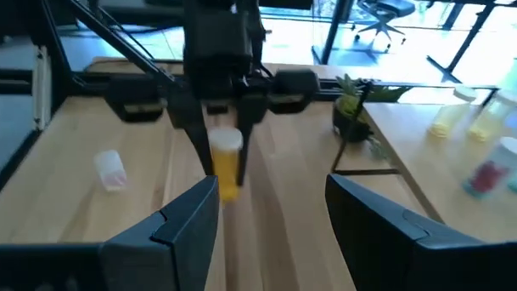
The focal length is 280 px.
<question>How far left or right of the fingertips is the white cap at pixel x=463, y=92? A rough figure will do.</question>
<answer>23cm right, roughly.</answer>
<question>Measure how far the pale yellow bottle at pixel x=452, y=112 is from the gripper's fingertips. A rough figure will do.</question>
<answer>Something like 32cm.</answer>
<question>tcp to the white cap at pixel x=463, y=92 along the approach axis, how far
A rough figure will do.</question>
<answer>The white cap at pixel x=463, y=92 is 21cm ahead.</answer>
